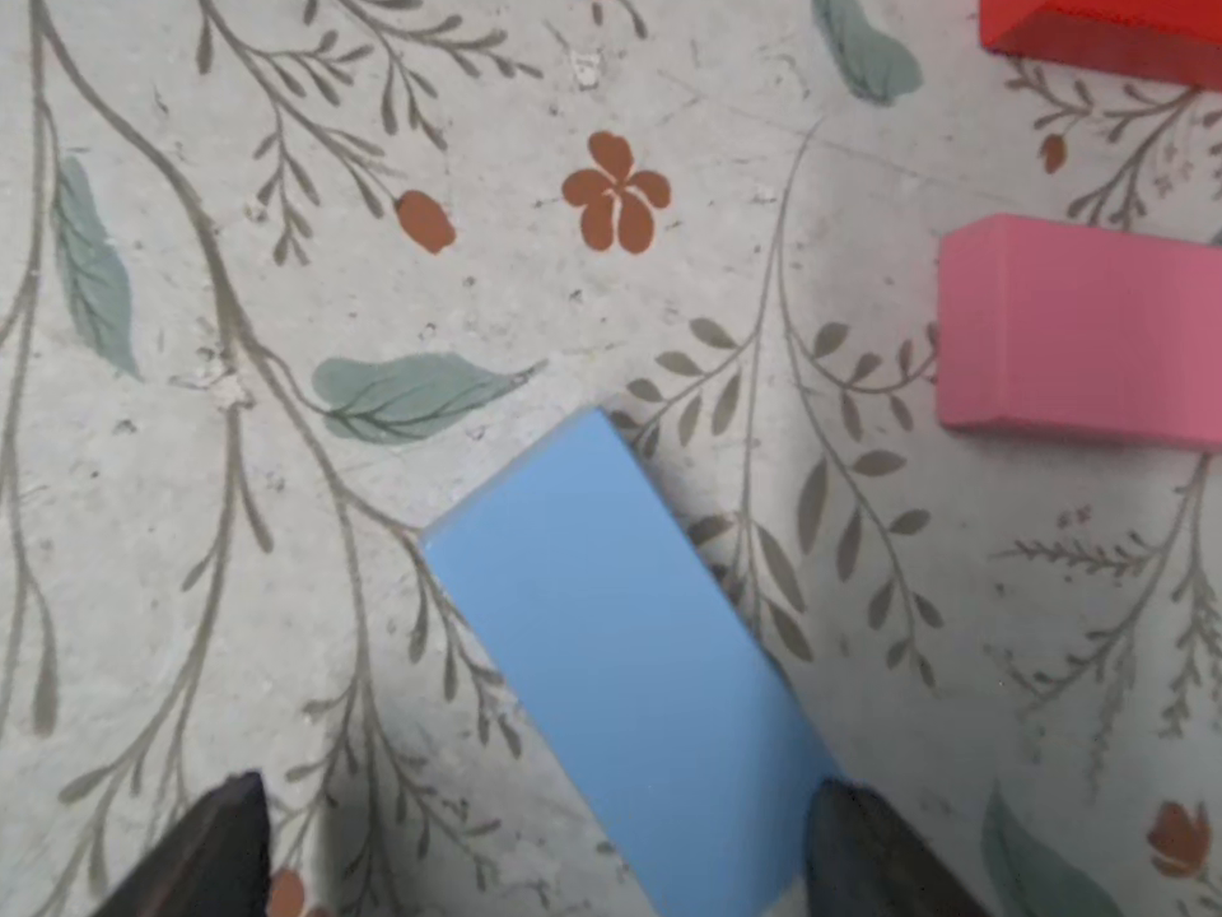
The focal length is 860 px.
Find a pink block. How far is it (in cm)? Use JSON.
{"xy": [1110, 336], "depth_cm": 12.6}
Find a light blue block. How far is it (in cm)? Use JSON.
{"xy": [651, 692], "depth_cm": 10.5}
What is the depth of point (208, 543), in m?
0.11
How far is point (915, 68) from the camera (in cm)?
14.2
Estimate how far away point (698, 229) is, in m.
0.13
